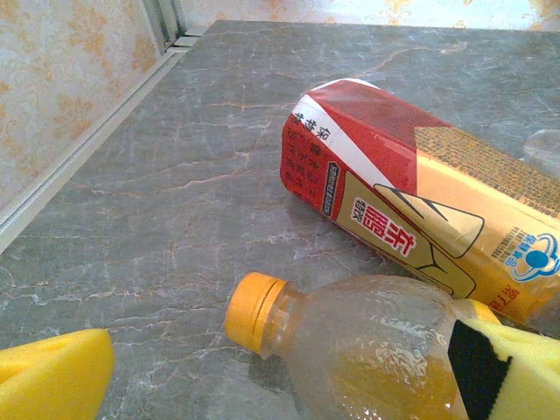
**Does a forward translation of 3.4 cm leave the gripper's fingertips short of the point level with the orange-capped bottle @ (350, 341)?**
no

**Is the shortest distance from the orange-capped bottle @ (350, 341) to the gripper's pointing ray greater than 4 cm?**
no

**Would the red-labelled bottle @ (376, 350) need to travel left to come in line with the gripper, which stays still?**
yes

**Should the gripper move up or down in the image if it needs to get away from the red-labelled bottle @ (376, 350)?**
up

